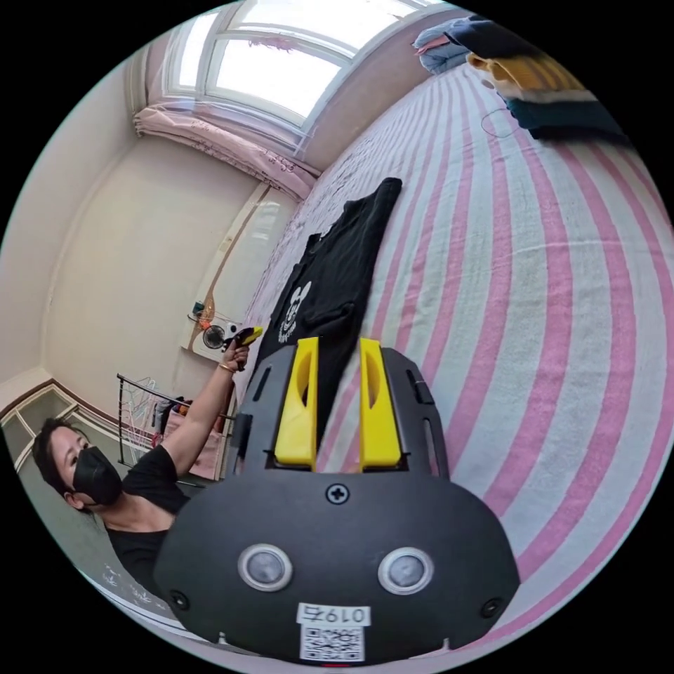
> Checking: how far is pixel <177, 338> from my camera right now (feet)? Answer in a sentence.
Pixel <177, 338> sits about 5.5 ft away.
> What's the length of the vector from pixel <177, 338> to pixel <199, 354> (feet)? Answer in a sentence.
That's roughly 1.0 ft.
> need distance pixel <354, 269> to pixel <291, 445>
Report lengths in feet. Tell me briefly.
Approximately 0.8 ft.
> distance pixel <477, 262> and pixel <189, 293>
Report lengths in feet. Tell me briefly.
roughly 7.7 ft
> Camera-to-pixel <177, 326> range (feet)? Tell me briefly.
Close to 5.5 ft.
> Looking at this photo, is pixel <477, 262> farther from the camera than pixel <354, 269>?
no
